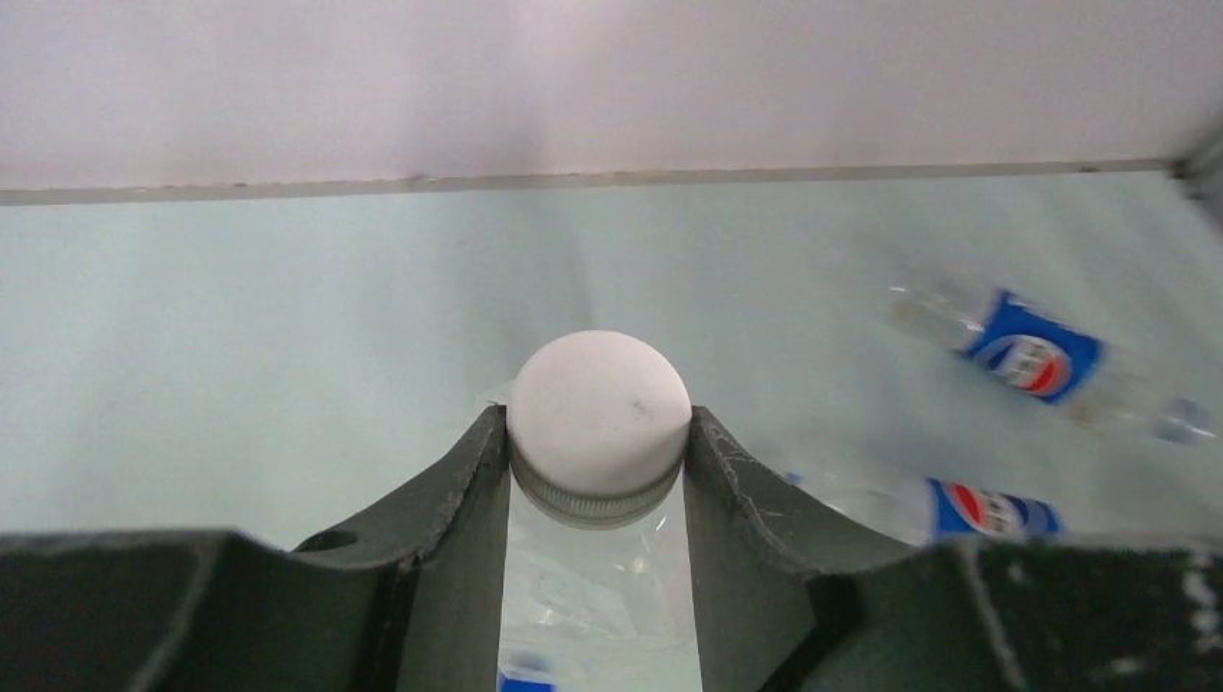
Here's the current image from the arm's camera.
If the arm drove the camera straight at either of the bottle at (965, 316) or the white cap at (600, 407) at the same speed, which would leave less time to stop before impact? Format: JSON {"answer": "the white cap"}
Suppose the white cap at (600, 407) is rotated so it points at the bottle at (965, 316). Does it then point left or right in the camera's view? Format: JSON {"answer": "right"}
